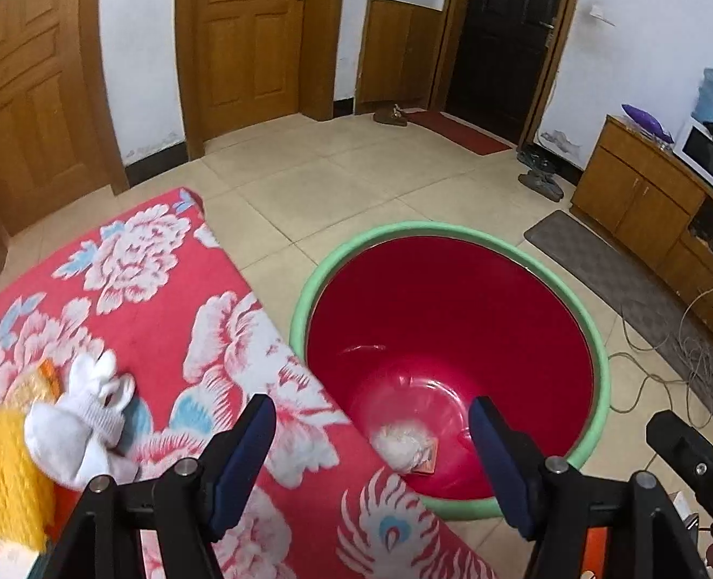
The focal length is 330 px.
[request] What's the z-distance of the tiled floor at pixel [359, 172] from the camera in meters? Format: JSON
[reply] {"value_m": 1.49}
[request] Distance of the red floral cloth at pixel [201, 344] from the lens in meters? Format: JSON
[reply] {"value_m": 0.19}
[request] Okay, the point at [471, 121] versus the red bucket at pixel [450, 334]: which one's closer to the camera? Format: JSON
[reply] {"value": "red bucket at pixel [450, 334]"}
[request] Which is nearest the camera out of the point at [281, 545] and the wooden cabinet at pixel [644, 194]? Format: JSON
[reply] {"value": "point at [281, 545]"}
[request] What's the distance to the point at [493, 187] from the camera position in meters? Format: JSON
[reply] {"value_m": 1.53}
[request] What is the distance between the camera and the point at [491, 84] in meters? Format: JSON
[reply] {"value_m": 1.99}
